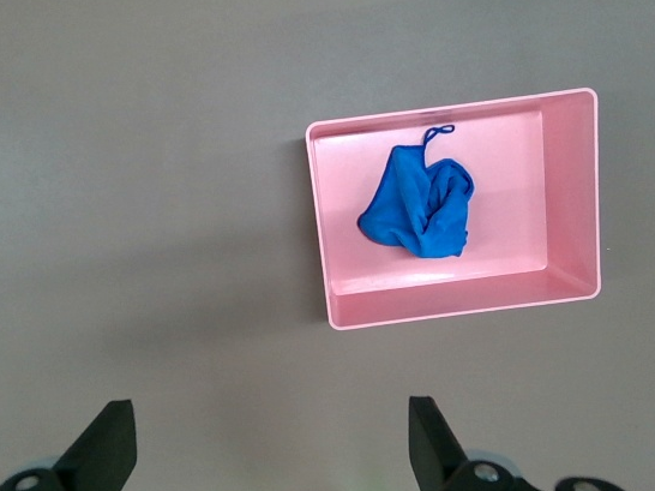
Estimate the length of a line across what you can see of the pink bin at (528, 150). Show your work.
Physical span ≈ 33.4 cm
Edges: (318, 227), (596, 192)
Span in pixels = √((596 - 318)² + (227 - 192)²) = 280 px
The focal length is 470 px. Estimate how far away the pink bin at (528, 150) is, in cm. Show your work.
Depth = focal length × physical span / span in pixels = 470 × 33.4 / 280 = 56.1 cm
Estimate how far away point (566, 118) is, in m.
0.552
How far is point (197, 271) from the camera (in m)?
0.639
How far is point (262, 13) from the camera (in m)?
0.580
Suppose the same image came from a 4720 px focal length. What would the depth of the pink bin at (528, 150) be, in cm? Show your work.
Depth = focal length × physical span / span in pixels = 4720 × 33.4 / 280 = 563.0 cm
